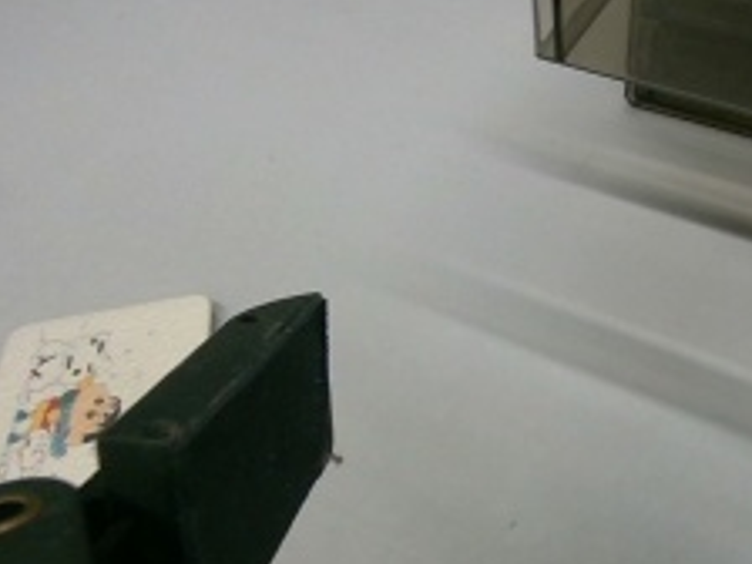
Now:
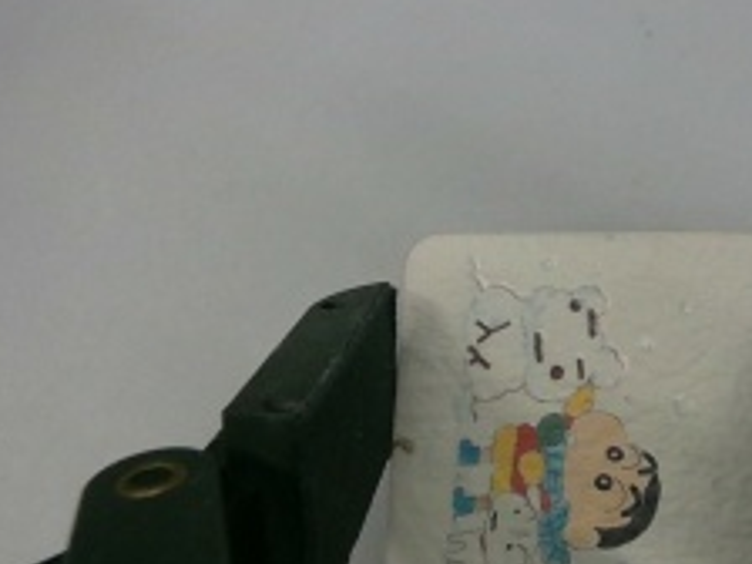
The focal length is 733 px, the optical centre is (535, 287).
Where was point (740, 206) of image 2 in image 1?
[299, 253]
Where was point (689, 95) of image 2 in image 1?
[288, 198]
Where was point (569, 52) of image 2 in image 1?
[223, 178]
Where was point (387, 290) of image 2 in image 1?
on the gripper
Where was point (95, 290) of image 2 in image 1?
out of view
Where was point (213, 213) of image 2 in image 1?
out of view
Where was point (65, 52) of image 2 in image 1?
out of view
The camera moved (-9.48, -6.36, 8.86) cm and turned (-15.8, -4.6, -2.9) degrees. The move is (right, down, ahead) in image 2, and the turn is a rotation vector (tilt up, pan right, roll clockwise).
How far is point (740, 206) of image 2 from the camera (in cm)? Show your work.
Same point in image 1: (299, 253)
Lens distortion: small
With the camera's turn undone = (299, 253) rotated by (15.8, 4.6, 2.9) degrees = (359, 34)
Parallax in x = 359 - 740 = -381 px
Pixels from centre = 359 - 535 = -176 px
Depth = (focal length * move right - pixels from centre * move ahead) / parallax = (733 * (-9.48) - (-176) * 8.86) / (-381) = (-6948.84 - (-1559.36)) / (-381) = -5389.48 / (-381) = 14.1 cm
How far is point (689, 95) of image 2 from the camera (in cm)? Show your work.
Same point in image 1: (288, 198)
Lens distortion: small
With the camera's turn undone = (288, 198) rotated by (15.8, 4.6, 2.9) degrees = (346, -27)
Parallax in x = 346 - 689 = -343 px
Pixels from centre = 346 - 535 = -189 px
Depth = (focal length * move right - pixels from centre * move ahead) / parallax = (733 * (-9.48) - (-189) * 8.86) / (-343) = (-6948.84 - (-1674.54)) / (-343) = -5274.3 / (-343) = 15.4 cm
